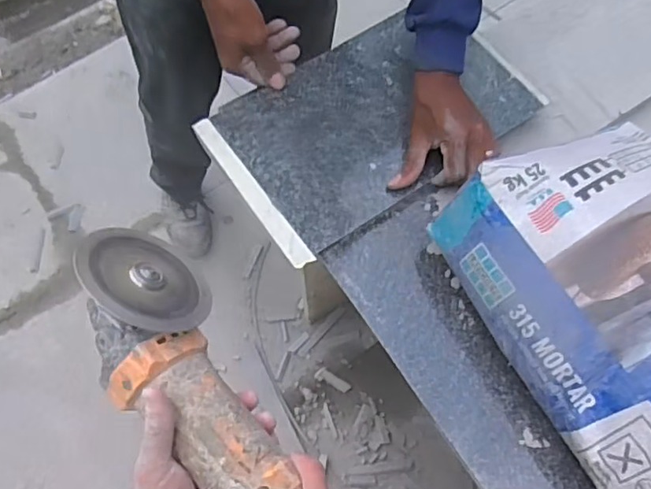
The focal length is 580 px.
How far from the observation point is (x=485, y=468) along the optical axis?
21.83 inches

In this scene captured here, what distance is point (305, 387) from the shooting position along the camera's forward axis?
1322mm

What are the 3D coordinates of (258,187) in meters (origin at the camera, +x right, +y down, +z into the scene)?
(-0.074, -0.061, 0.653)

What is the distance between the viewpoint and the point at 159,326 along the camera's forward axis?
1.434ft

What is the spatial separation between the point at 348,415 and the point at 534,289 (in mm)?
864

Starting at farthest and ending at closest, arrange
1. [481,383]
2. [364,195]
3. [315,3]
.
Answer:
[315,3], [364,195], [481,383]

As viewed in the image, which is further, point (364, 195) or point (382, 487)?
point (382, 487)

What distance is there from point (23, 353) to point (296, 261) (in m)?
1.019

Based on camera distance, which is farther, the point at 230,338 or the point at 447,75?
the point at 230,338

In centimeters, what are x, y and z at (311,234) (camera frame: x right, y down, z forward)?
(-1.5, -1.0, 63.5)

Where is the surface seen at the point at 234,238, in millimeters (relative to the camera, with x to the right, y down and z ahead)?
(-220, -11, 1425)

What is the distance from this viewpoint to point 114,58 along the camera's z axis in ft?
5.241

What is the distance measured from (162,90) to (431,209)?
0.529m

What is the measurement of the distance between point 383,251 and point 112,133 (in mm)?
1124

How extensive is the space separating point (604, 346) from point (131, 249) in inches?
15.76

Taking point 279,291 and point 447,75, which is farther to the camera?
point 279,291

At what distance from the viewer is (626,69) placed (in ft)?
2.548

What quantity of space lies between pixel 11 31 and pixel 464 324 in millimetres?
1900

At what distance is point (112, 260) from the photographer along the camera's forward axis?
434 mm

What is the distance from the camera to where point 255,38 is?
660mm

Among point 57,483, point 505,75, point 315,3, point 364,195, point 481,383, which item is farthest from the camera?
point 57,483

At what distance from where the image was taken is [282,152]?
2.211 feet

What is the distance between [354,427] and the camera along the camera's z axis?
1.286m
